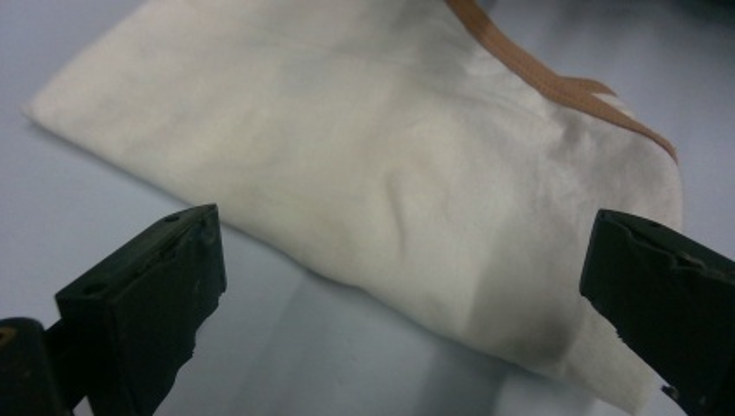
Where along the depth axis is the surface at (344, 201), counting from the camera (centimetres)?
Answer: Around 12.9 centimetres.
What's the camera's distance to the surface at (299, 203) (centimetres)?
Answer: Around 12.9 centimetres.
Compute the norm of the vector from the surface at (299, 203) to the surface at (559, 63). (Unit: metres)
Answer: Around 0.142 metres.
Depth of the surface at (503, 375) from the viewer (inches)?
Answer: Around 4.5 inches.
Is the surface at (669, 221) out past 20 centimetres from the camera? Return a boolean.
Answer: False
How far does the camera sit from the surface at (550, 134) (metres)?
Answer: Around 0.142 metres.
